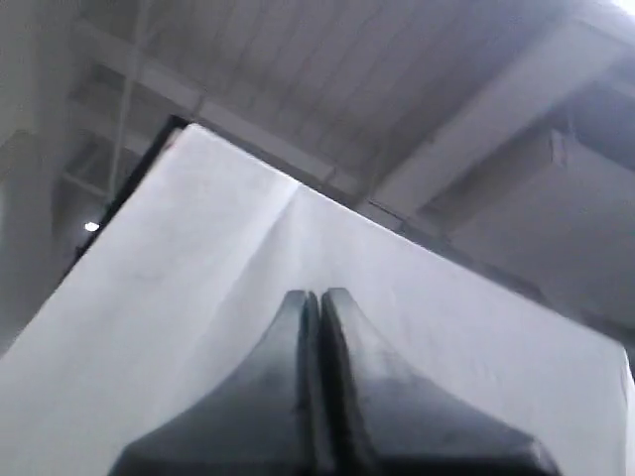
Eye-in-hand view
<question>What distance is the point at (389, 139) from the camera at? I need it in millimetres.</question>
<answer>Approx. 2213 mm.</answer>
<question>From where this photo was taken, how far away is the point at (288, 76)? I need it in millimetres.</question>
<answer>Approx. 2131 mm.</answer>
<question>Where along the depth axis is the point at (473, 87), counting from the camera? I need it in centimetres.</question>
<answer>Approx. 187.1 cm.</answer>
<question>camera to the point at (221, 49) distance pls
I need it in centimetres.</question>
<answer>Approx. 213.8 cm.</answer>
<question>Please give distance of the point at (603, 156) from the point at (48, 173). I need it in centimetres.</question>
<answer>Approx. 273.4 cm.</answer>
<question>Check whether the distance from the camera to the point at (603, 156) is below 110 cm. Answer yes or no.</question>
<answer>No.</answer>
